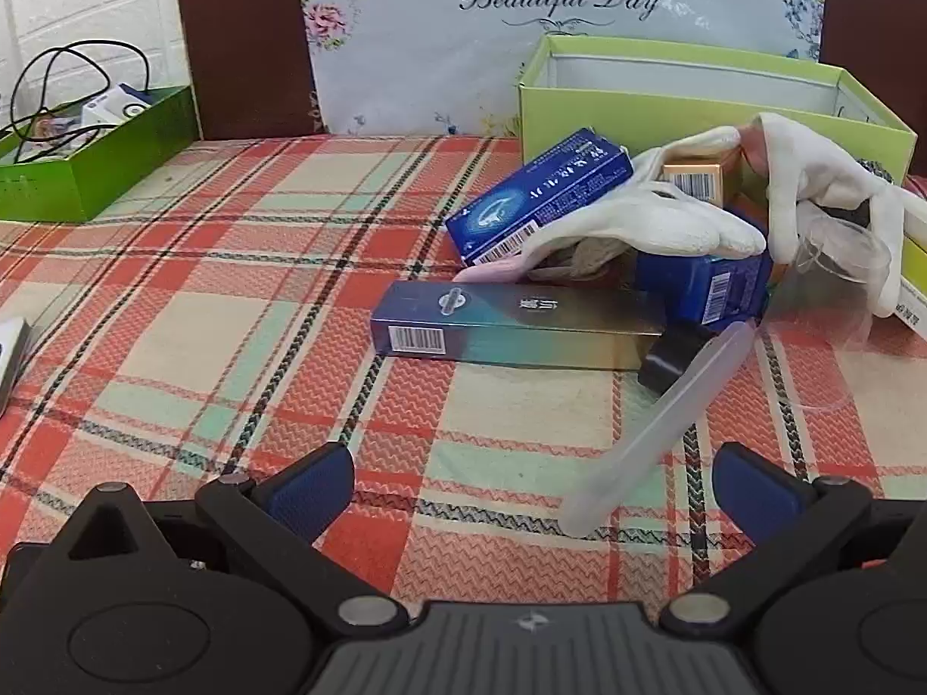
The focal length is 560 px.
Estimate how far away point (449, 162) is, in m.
0.454
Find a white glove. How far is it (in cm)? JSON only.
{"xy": [802, 165], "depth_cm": 24.7}
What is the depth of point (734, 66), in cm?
44.4
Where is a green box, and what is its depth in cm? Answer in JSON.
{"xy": [713, 79], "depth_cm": 45.5}
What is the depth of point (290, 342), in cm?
29.1
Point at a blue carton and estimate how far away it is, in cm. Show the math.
Location: (583, 165)
Opposite edges: (457, 248), (616, 146)
Size in pixels = √((616 − 457)² + (248 − 146)²) = 189 px
Physical size ≈ 10.8 cm
Depth = focal length × physical size / size in pixels = 560 × 10.8 / 189 = 32.0 cm
